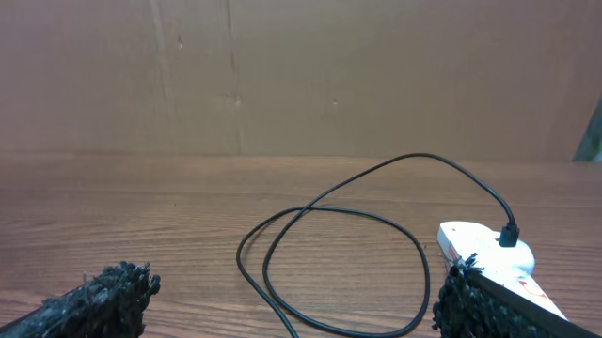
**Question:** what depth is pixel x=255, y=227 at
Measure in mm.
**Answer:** Maybe 415 millimeters.

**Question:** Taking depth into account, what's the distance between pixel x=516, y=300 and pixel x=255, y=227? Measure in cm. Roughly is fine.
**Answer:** That's roughly 37 centimeters.

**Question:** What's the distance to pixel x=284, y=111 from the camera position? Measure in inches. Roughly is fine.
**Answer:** It's roughly 24 inches from the lens.

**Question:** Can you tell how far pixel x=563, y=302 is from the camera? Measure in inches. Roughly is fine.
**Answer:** Roughly 12 inches.

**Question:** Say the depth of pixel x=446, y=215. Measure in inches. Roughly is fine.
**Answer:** The camera is 17 inches from pixel x=446, y=215.

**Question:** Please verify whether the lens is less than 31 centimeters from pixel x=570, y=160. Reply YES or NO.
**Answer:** NO

